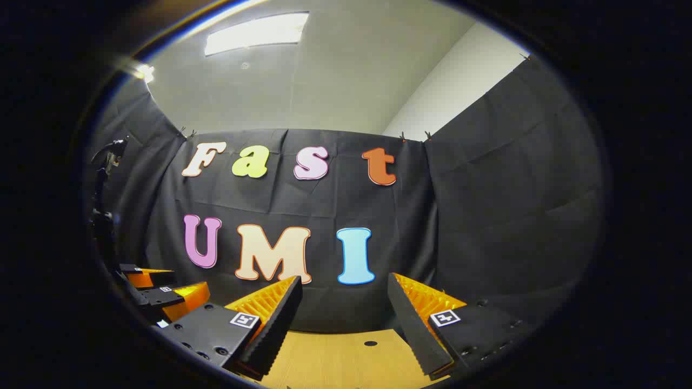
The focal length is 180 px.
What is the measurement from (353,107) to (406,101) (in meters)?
0.73

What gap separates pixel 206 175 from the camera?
0.77 m

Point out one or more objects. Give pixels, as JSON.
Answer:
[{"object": "dark stand", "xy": [98, 208]}, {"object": "table", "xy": [346, 362]}]

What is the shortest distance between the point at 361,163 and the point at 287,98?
5.775 ft

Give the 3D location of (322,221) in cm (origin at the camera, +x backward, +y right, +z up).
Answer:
(-79.4, -11.3, -12.2)

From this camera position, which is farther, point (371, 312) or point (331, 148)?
point (331, 148)

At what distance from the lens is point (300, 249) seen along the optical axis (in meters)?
0.71

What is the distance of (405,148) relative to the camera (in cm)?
110.8

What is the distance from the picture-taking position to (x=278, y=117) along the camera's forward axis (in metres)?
2.17

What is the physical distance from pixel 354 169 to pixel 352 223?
347 mm

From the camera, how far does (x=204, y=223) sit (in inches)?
25.45

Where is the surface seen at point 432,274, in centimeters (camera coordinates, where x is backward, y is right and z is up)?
(-77.5, 46.8, -46.8)

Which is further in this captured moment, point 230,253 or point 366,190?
point 366,190

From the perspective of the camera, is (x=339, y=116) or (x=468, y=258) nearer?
(x=468, y=258)

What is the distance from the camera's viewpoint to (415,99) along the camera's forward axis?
1659 millimetres

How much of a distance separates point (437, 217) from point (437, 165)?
0.39 m

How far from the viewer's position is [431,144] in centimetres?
109.0

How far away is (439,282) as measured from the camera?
2.440ft
